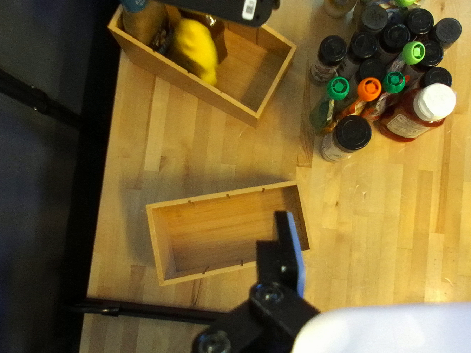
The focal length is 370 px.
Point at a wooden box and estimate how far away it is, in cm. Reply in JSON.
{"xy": [208, 228], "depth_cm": 67.0}
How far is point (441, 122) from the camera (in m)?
0.579
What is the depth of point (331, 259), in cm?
67.3
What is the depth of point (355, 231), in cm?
67.6
